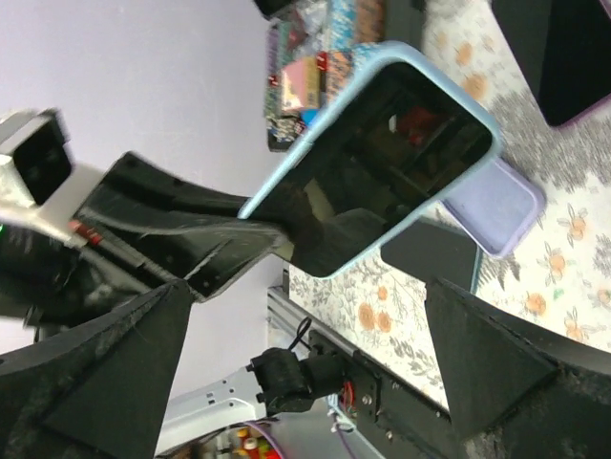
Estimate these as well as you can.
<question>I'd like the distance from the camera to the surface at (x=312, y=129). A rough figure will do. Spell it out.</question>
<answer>one hundred ninety-seven millimetres</answer>
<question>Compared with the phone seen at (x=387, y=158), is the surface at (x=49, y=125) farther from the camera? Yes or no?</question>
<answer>yes</answer>
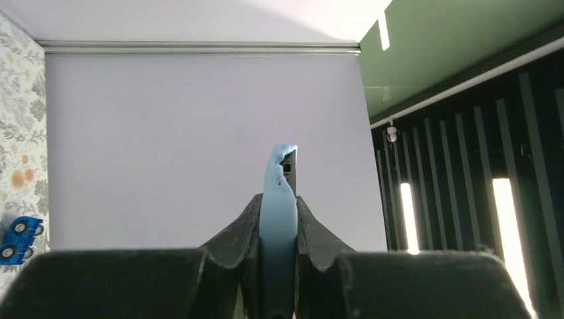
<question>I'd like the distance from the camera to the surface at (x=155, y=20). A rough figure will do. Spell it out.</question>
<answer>seven hundred thirty-two millimetres</answer>
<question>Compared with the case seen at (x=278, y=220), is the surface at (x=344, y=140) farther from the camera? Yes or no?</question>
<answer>yes</answer>
